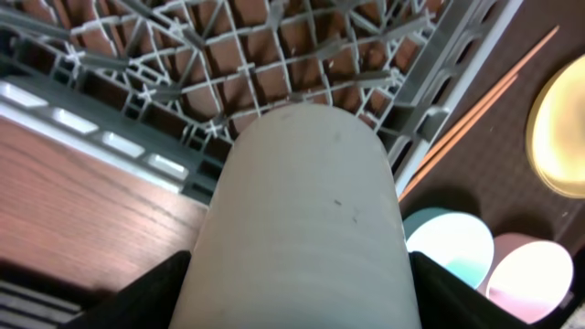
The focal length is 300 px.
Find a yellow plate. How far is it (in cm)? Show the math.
Pixel: (555, 127)
Edge pixels: (555, 73), (555, 191)
Apparent size = 191 - 73 = 118 px
Physical size ~ 15.3 cm
Depth = focal length * physical size / apparent size = 300 * 15.3 / 118 = 38.9 cm
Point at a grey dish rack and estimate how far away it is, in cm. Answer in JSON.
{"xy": [175, 158], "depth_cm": 26.9}
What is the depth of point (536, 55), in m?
0.35
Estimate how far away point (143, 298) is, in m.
0.07
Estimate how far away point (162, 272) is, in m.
0.07
